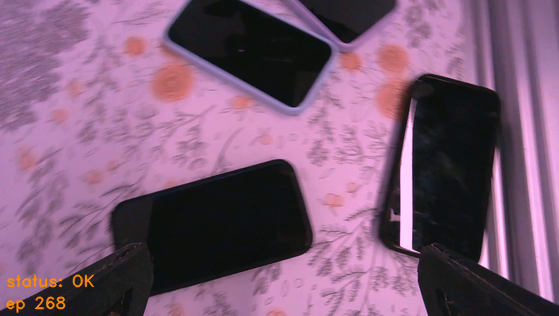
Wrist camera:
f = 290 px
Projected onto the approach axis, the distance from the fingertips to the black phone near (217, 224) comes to 4.2 inches.
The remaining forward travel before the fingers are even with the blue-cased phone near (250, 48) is 7.9 inches.
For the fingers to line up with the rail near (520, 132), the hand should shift 7.8 inches right.
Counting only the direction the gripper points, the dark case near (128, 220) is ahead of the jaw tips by 4.2 inches.
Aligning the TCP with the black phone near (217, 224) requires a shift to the left.
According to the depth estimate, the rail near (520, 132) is 9.4 inches from the camera.
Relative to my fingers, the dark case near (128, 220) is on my left.
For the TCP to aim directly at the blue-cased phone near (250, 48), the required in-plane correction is 1.3 inches left and 2.0 inches up.
